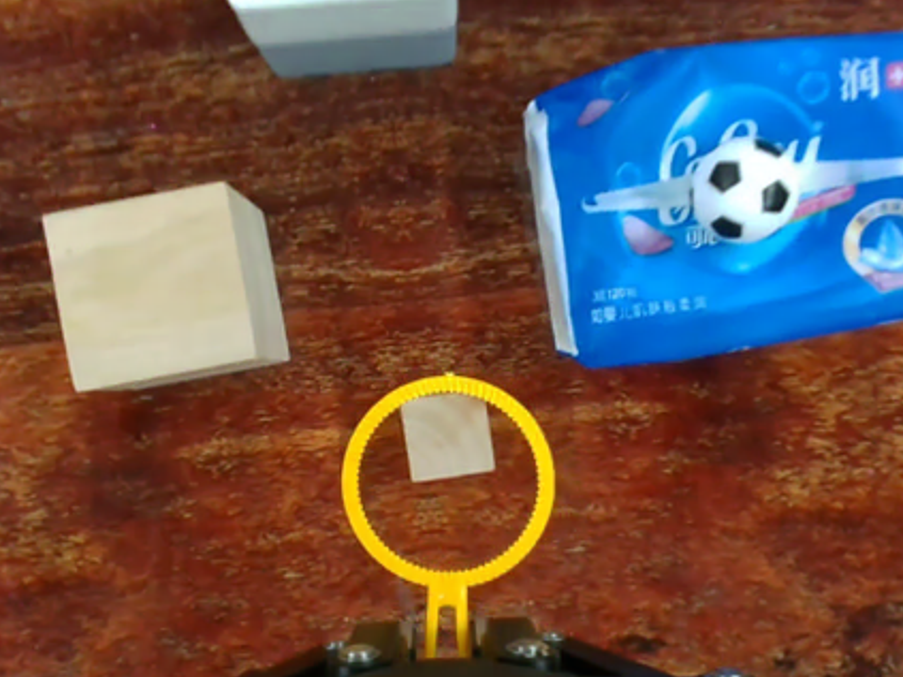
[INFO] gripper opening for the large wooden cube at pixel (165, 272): 7.6 cm
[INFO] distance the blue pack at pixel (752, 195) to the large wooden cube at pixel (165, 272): 19.4 cm
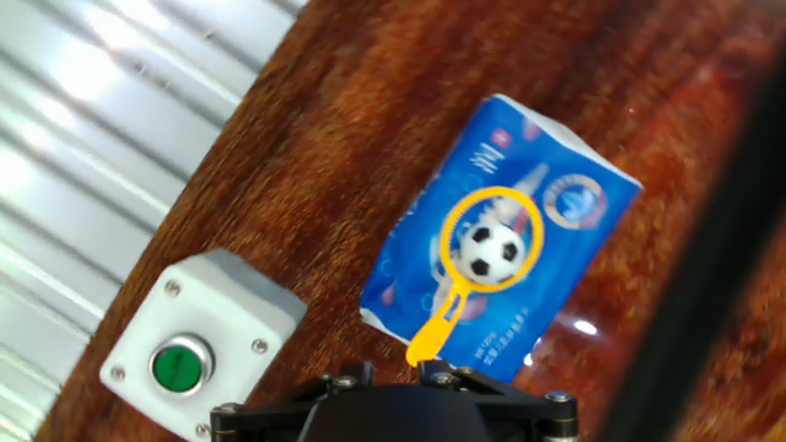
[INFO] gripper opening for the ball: 3.4 cm
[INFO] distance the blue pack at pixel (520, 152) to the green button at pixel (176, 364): 20.5 cm
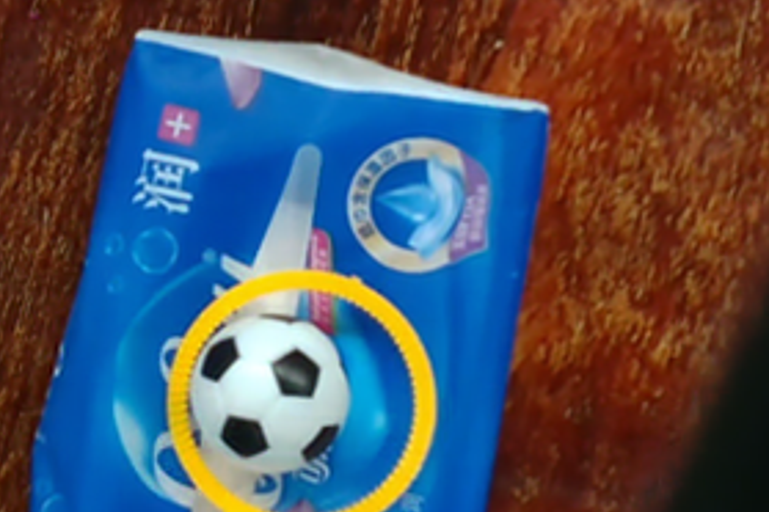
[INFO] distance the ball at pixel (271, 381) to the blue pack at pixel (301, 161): 5.1 cm
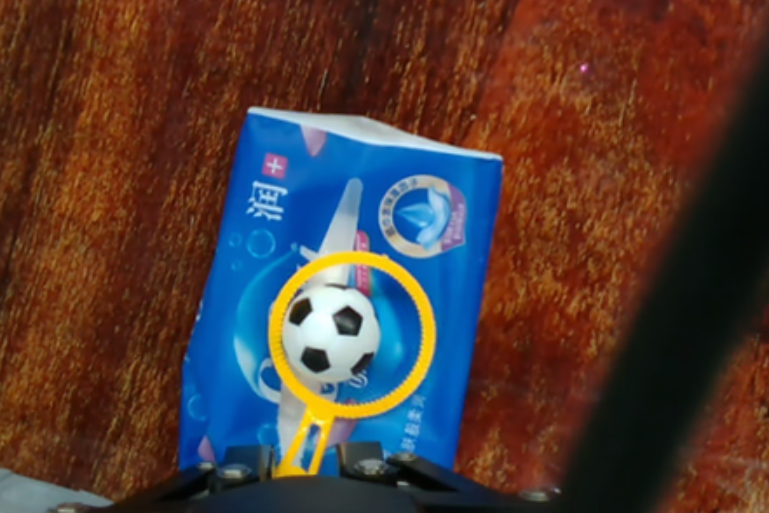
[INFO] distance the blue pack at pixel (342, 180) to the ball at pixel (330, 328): 5.5 cm
